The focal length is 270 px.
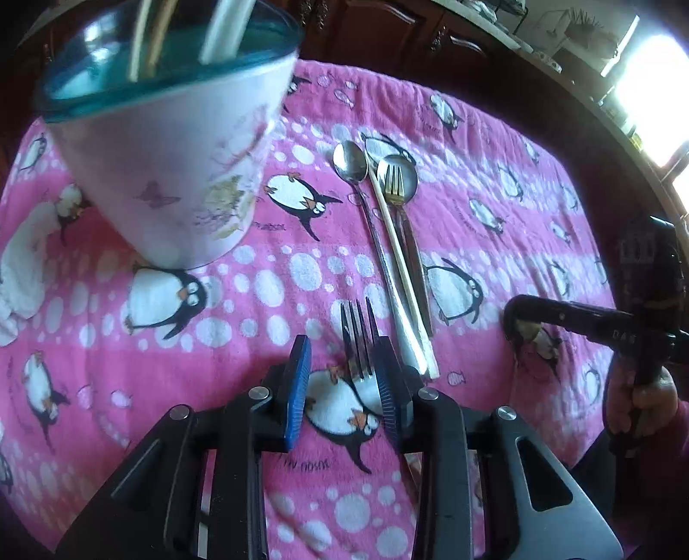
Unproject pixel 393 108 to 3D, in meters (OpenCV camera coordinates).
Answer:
(0.054, -0.179, 0.229)

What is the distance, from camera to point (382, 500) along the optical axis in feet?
0.33

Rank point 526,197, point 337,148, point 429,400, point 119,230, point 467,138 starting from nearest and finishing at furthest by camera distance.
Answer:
point 429,400, point 119,230, point 337,148, point 467,138, point 526,197

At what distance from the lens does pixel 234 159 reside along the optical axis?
0.09 metres

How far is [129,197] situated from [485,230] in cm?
26.5

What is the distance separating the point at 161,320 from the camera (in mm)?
115

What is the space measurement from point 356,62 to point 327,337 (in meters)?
0.86

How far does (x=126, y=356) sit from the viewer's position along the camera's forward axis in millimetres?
100

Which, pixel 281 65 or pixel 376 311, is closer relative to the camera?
pixel 281 65

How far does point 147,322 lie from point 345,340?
0.11 meters

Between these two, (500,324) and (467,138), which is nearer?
(500,324)

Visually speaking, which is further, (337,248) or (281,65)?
(337,248)

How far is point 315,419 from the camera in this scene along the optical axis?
116mm

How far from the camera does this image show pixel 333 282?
0.507 feet

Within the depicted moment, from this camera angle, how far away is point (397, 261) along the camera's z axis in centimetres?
17.4

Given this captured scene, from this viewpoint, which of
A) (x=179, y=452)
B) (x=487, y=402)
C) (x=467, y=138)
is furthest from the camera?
(x=467, y=138)

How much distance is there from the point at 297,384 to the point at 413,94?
0.29 m

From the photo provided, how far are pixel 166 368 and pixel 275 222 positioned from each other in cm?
10.8

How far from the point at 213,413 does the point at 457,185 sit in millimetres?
274

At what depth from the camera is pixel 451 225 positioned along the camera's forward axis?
0.21 meters

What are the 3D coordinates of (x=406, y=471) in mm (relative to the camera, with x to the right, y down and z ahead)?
(35, 101, 112)

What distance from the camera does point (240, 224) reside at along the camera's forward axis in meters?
0.14

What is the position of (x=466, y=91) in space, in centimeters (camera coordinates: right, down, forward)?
(50.0, -75.4, 76.8)
